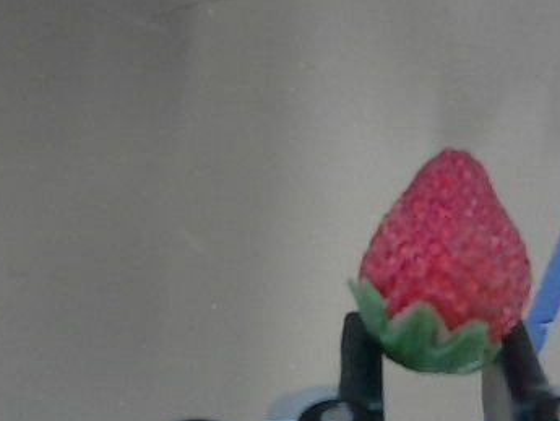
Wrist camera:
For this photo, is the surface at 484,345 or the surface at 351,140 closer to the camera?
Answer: The surface at 484,345
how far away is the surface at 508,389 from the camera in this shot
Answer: Approx. 12.1 cm
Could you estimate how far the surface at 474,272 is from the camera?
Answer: Approx. 13.6 cm
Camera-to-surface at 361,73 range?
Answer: Approx. 19.2 cm
